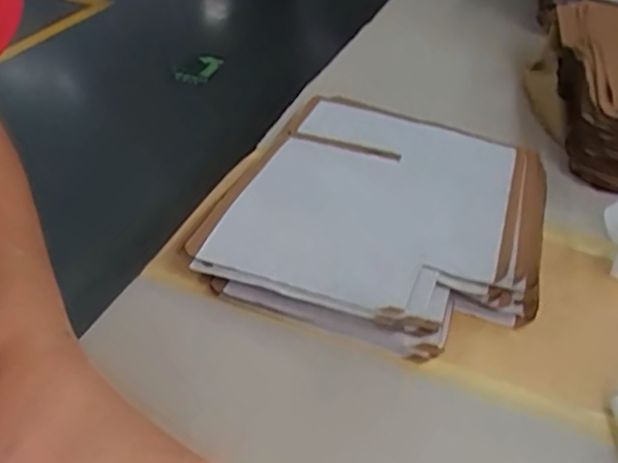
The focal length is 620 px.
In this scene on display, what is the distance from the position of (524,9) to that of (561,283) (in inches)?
19.99

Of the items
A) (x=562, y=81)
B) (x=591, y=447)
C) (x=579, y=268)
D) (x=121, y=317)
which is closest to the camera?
(x=591, y=447)

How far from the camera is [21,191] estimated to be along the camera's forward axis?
1.054 feet

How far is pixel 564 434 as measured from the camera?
331mm

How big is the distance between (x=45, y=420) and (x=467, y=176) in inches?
13.98

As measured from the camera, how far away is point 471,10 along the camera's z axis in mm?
904

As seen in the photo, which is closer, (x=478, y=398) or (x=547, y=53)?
(x=478, y=398)

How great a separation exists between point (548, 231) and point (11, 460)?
391 millimetres

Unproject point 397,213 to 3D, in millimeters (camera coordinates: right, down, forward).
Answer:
(64, -13, 449)

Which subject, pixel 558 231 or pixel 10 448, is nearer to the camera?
pixel 10 448

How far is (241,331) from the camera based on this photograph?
0.377m

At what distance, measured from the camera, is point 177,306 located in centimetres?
39.4

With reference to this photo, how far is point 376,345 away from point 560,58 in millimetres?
438

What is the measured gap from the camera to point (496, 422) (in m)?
0.334

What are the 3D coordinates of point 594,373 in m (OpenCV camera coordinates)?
(0.169, 0.084, 0.368)

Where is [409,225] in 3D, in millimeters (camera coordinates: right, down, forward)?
(71, -4, 435)

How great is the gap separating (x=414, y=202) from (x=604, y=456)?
0.206m

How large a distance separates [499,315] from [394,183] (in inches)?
5.20

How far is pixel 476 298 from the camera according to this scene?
1.283 ft

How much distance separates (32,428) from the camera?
0.209 metres

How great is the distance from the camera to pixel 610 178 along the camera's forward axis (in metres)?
0.521

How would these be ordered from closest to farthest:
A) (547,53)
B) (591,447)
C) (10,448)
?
(10,448), (591,447), (547,53)
